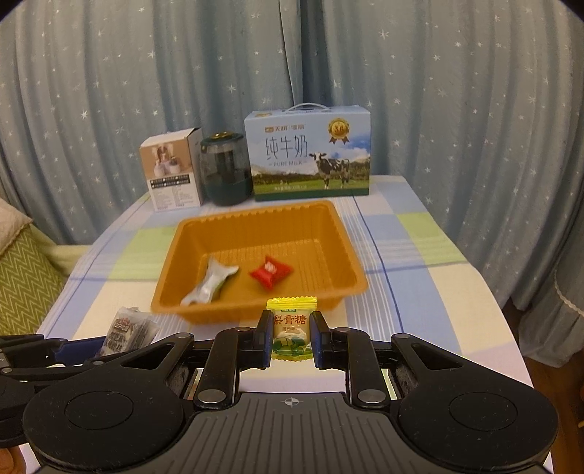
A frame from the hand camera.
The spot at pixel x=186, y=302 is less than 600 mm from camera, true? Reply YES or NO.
YES
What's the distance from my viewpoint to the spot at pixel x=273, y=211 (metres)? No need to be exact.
The camera is 0.46 m from the spot at pixel x=273, y=211.
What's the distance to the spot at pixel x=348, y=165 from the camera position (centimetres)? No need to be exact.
It's 58 cm away.
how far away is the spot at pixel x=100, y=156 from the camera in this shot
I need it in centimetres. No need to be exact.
It's about 77 cm away.
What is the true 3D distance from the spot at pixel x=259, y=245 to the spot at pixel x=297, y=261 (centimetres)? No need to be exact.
Looks like 8 cm.
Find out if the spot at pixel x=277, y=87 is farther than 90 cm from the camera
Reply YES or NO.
NO
